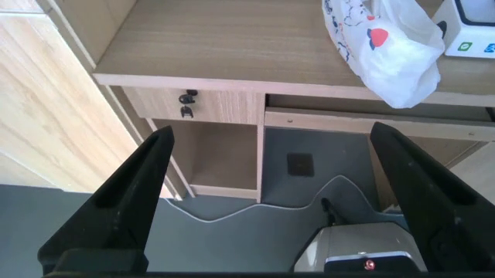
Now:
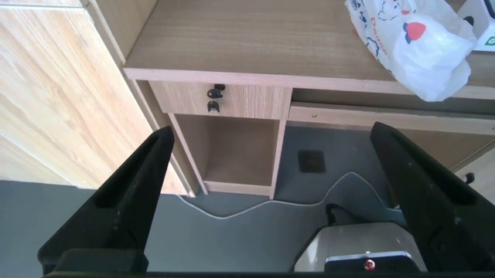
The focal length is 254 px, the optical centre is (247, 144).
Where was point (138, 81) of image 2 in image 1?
[111, 86]
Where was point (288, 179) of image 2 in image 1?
[275, 182]
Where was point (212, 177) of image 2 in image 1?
[198, 180]
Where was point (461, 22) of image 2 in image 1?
[434, 28]
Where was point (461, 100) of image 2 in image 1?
[435, 106]
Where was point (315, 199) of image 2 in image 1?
[303, 203]
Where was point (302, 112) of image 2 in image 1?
[277, 117]
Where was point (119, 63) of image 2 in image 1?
[89, 69]
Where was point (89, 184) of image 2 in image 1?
[74, 187]
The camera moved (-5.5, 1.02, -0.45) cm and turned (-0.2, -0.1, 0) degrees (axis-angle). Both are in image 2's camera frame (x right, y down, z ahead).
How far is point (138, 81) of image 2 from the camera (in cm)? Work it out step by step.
In image 1: (111, 86)
Lens distortion: small
Without the rotation = (111, 86) rotated by (0.2, 0.1, 0) degrees = (111, 85)
Parallax in x = 111 - 138 = -27 px
Pixels from centre = 111 - 247 = -136 px
Depth = (focal length * move right - pixels from centre * move ahead) / parallax = (254 * (-5.5) - (-136) * (-0.45)) / (-27) = (-1397 - 61.2) / (-27) = -1458.2 / (-27) = 54.0 cm
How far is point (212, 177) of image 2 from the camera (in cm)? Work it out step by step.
In image 1: (198, 180)
Lens distortion: small
Without the rotation = (198, 180) rotated by (0.2, 0.1, 0) degrees = (198, 179)
Parallax in x = 198 - 212 = -14 px
Pixels from centre = 198 - 247 = -49 px
Depth = (focal length * move right - pixels from centre * move ahead) / parallax = (254 * (-5.5) - (-49) * (-0.45)) / (-14) = (-1397 - 22.05) / (-14) = -1419.05 / (-14) = 101.4 cm
